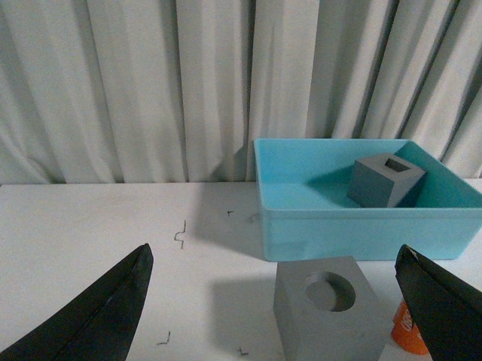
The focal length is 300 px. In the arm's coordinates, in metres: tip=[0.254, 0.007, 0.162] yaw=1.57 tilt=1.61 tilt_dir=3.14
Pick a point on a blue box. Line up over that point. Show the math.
Blue box: pixel (310, 219)
Where the gripper would land: below the image
Error right in the image: about 0.089 m
Error up in the image: about 0.246 m
Image right, in the arm's axes = (cos(yaw), sin(yaw)) = (cos(1.57), sin(1.57)) = (0.001, 1.000)
Image up, in the arm's axes = (-sin(yaw), cos(yaw)) = (-1.000, 0.001)
Move = error right * image right + error up * image up = 0.089 * (0.001, 1.000) + 0.246 * (-1.000, 0.001) = (-0.246, 0.089) m
Goal = tip + move = (0.254, 0.007) + (-0.246, 0.089) = (0.008, 0.096) m
Distance to move = sqrt((-0.246)^2 + 0.089^2) = 0.262 m
Lined up already (within 0.02 m)? 0.262 >= 0.02, so no
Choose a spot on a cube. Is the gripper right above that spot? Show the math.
Cube: pixel (330, 320)
Where the gripper would land: below the image
Error right in the image: about 0.080 m
Error up in the image: about 0.106 m
Image right, in the arm's axes = (cos(yaw), sin(yaw)) = (cos(1.57), sin(1.57)) = (0.001, 1.000)
Image up, in the arm's axes = (-sin(yaw), cos(yaw)) = (-1.000, 0.001)
Move = error right * image right + error up * image up = 0.080 * (0.001, 1.000) + 0.106 * (-1.000, 0.001) = (-0.106, 0.080) m
Goal = tip + move = (0.254, 0.007) + (-0.106, 0.080) = (0.148, 0.087) m
Distance to move = sqrt((-0.106)^2 + 0.080^2) = 0.133 m
Lined up (within 0.02 m)? 0.133 >= 0.02, so no
